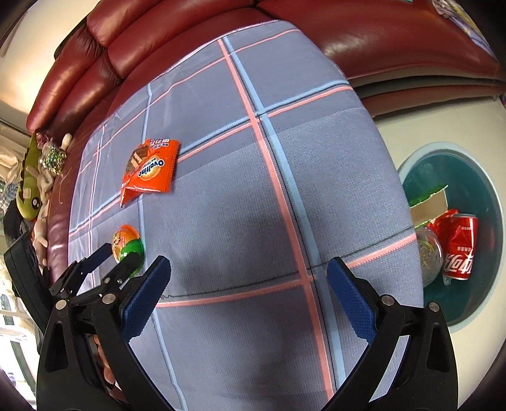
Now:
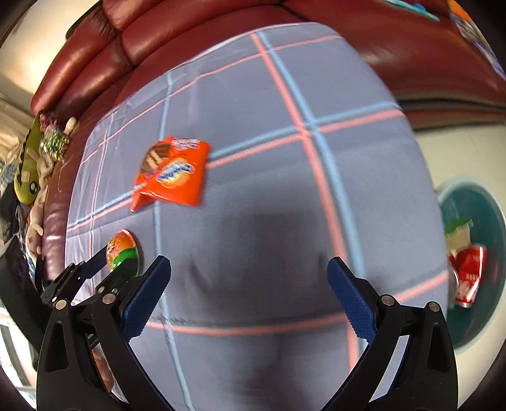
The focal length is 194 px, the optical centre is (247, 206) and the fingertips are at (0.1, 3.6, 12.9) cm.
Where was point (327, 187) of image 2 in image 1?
[274, 162]
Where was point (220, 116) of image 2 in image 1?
[189, 117]
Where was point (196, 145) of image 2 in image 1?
[167, 143]
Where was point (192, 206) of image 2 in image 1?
[165, 192]
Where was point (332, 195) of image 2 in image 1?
[278, 169]
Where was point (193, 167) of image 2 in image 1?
[164, 161]
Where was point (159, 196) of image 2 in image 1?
[139, 189]
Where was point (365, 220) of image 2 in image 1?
[310, 187]
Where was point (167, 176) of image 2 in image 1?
[145, 171]
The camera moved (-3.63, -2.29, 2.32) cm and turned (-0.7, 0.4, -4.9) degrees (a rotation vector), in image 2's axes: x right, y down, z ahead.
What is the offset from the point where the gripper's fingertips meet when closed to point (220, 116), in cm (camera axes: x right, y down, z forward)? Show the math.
Same point in image 1: (189, 117)
Lens distortion: too large to triangulate
Depth by eye ≈ 19.8 cm
Right of the camera ≈ -2.9 cm
Down from the camera ≈ -10.0 cm
Offset = (right, down, depth) − fingertips = (-2.9, -10.0, 19.8) − (0.1, 3.6, 12.9) = (-3.0, -13.6, 6.9) cm
Between the fingers? no
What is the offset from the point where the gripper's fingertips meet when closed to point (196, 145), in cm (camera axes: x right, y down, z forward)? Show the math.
Same point in image 1: (167, 143)
Lens distortion: too large to triangulate
Depth by eye ≈ 17.6 cm
Right of the camera ≈ -4.8 cm
Down from the camera ≈ -5.9 cm
Offset = (right, down, depth) − fingertips = (-4.8, -5.9, 17.6) − (0.1, 3.6, 12.9) = (-4.9, -9.5, 4.7) cm
Between the fingers? no
